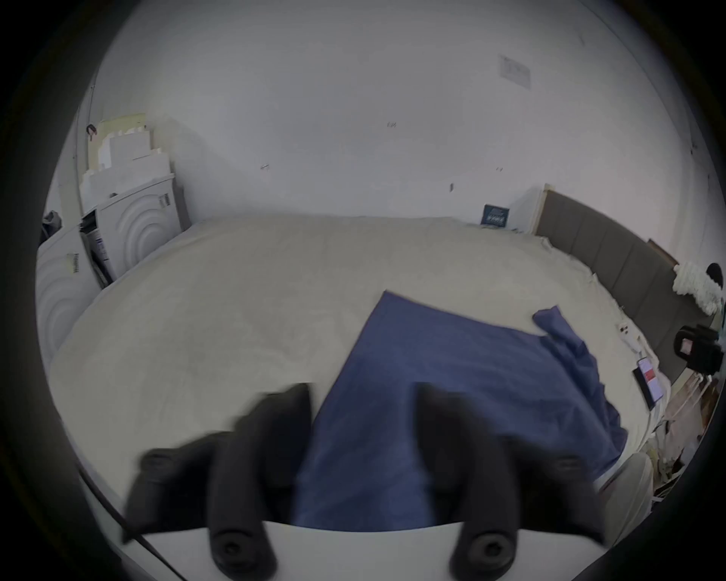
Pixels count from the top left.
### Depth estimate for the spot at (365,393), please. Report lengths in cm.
29.0 cm

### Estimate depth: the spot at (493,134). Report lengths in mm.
783 mm

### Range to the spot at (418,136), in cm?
84.1 cm

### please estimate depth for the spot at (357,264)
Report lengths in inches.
22.8 in

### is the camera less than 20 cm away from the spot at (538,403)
No

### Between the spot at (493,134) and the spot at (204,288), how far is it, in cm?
139.7 cm

